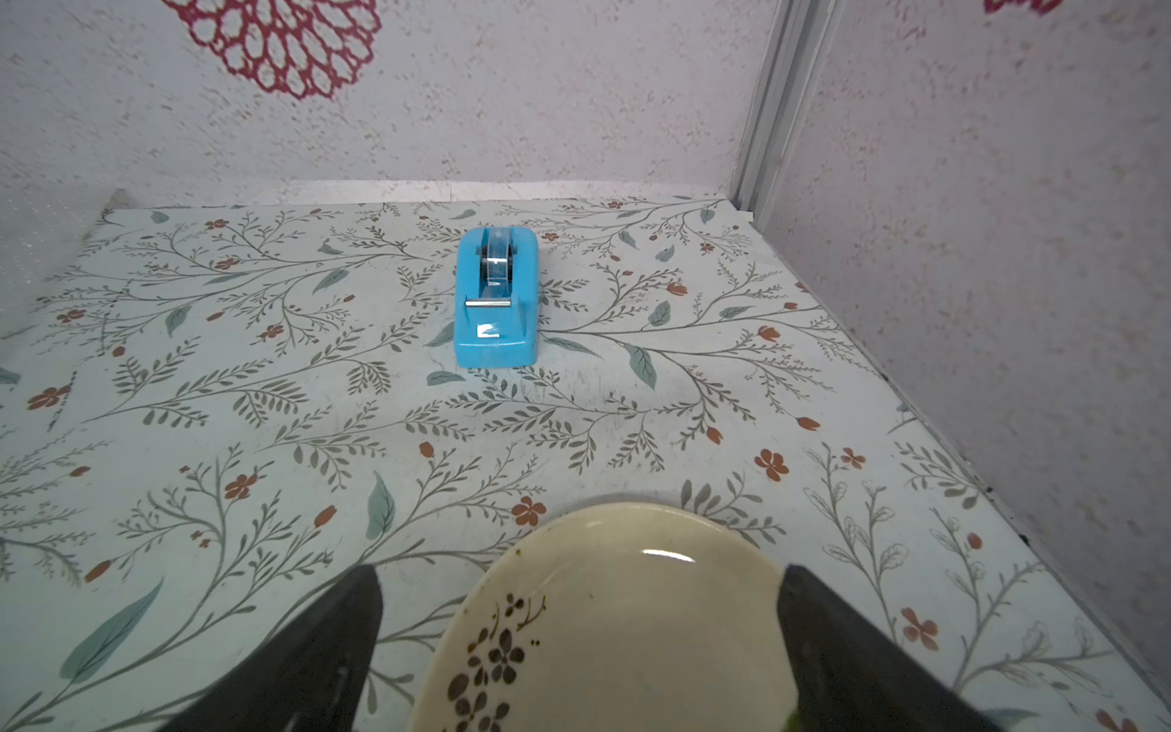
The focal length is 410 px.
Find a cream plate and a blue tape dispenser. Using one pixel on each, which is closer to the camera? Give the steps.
Cream plate: pixel (633, 633), depth ≈ 15.9 cm
Blue tape dispenser: pixel (497, 304), depth ≈ 23.6 cm
Depths: 15.9 < 23.6
Closer: cream plate
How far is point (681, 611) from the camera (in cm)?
16.5
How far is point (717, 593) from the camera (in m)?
0.168
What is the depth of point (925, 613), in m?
0.170
